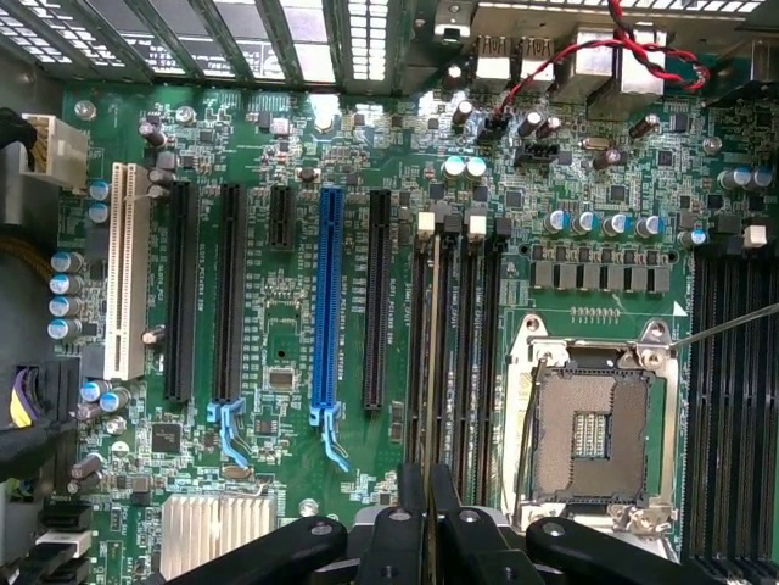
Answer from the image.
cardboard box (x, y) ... no cardboard box visible
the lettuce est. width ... no lettuce in this image
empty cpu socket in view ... yes
